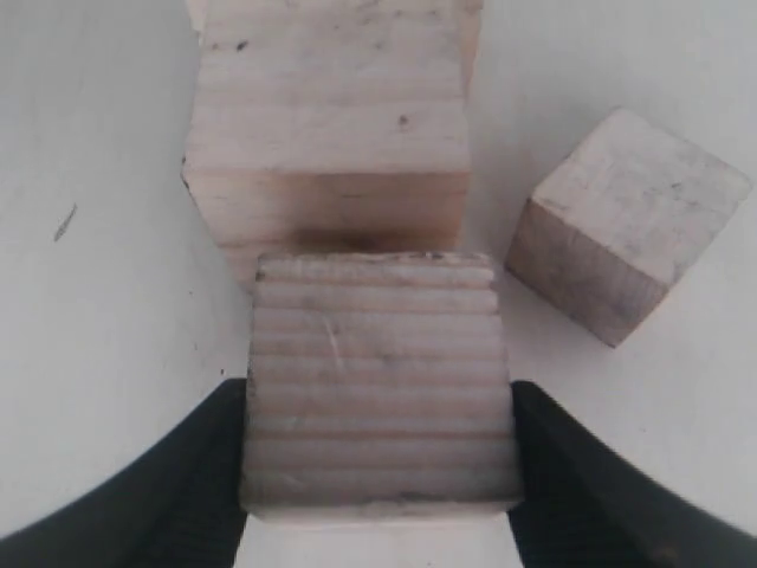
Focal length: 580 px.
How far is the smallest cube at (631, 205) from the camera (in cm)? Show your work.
True span ≈ 5.3 cm
Edge pixels: (556, 307), (680, 139)
Span in pixels = sqrt((680 - 556)^2 + (307 - 139)^2) = 209 px
Depth = focal length * true span / span in pixels = 580 * 5.3 / 209 = 14.7 cm
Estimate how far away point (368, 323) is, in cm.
10.1
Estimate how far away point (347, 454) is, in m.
0.090
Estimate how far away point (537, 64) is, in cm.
21.1
